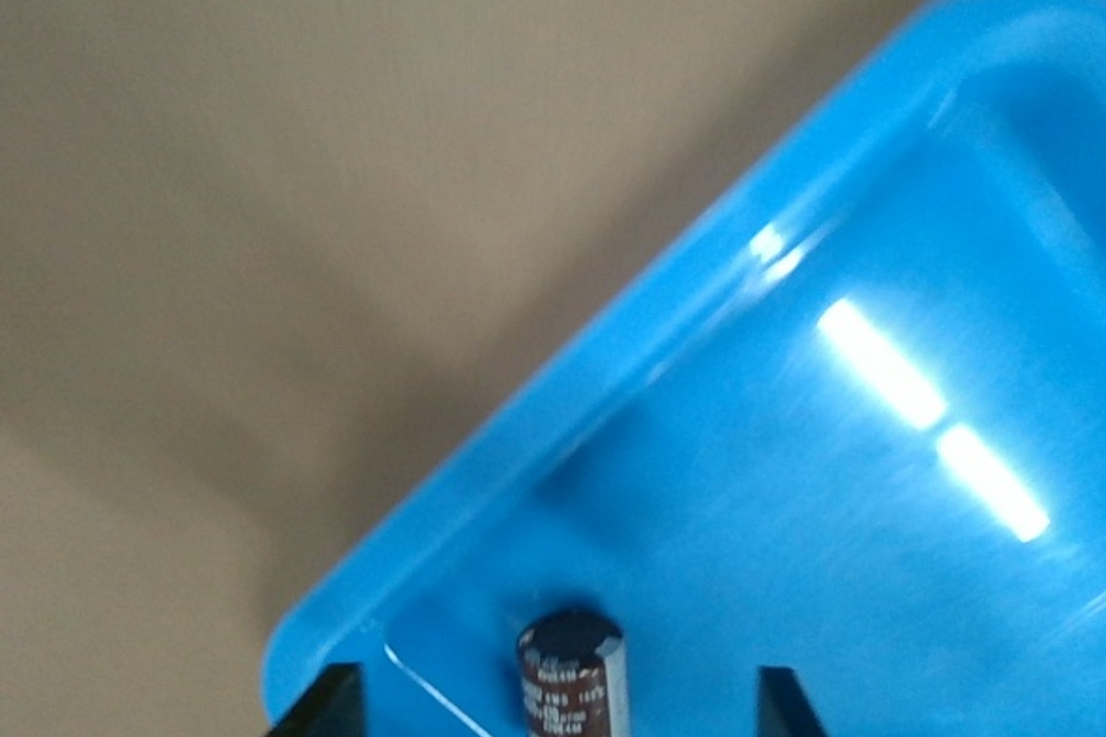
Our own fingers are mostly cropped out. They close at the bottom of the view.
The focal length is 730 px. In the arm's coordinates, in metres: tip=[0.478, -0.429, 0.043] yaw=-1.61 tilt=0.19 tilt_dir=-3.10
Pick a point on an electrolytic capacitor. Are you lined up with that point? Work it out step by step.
Electrolytic capacitor: at (572, 709)
Spot straight below the gripper: (566, 619)
Error right in the image ≈ 0.002 m
Error up in the image ≈ -0.019 m
Image right, in the arm's axes = (cos(yaw), sin(yaw)) = (cos(-1.61), sin(-1.61)) = (-0.039, -0.999)
Image up, in the arm's axes = (-sin(yaw), cos(yaw)) = (0.999, -0.039)
Move = error right * image right + error up * image up = 0.002 * (-0.039, -0.999) + (-0.019) * (0.999, -0.039) = (-0.019, -0.001) m
Target = tip + move = (0.478, -0.429) + (-0.019, -0.001) = (0.459, -0.430) m
Distance to move = sqrt((-0.019)^2 + (-0.001)^2) = 0.019 m
Lined up (within 0.02 m)? 0.019 < 0.02, so yes
